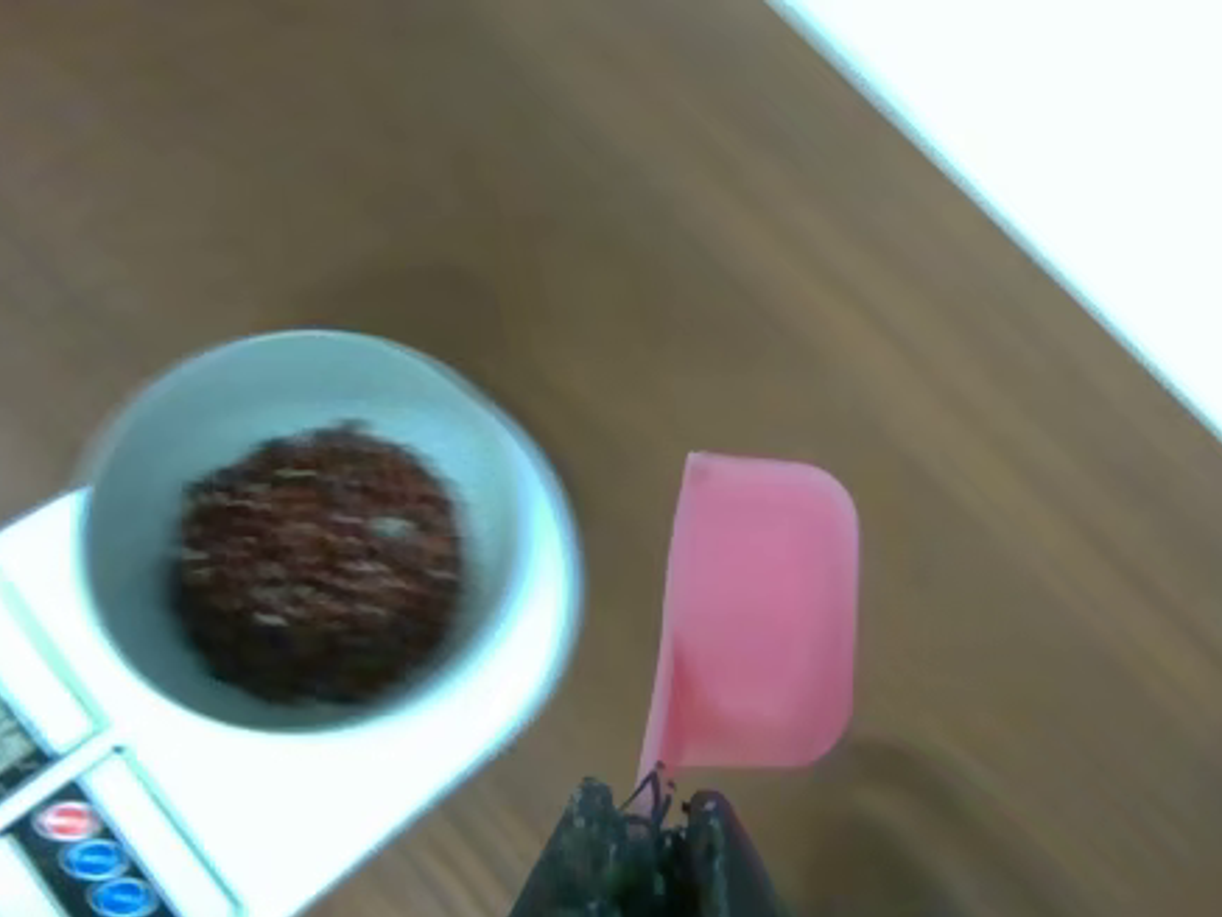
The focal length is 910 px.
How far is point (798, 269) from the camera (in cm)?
44.2
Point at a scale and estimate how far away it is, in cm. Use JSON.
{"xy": [118, 828], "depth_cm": 27.3}
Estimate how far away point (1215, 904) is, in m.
0.380
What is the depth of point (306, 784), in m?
0.286
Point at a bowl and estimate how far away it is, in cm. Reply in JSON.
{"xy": [286, 381], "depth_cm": 28.3}
